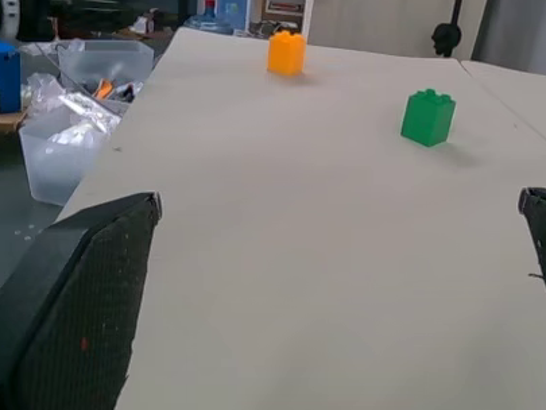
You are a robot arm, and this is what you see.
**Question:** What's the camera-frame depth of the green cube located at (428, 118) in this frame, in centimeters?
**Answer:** Approx. 46.0 cm.

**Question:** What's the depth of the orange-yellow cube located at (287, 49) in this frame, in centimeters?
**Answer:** Approx. 60.2 cm.

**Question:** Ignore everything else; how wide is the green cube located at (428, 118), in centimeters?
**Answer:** Approx. 4.1 cm.

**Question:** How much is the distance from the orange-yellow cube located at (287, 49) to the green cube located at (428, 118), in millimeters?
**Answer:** Approx. 212 mm.

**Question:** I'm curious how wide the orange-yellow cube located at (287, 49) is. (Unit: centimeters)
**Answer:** Approx. 4.1 cm.

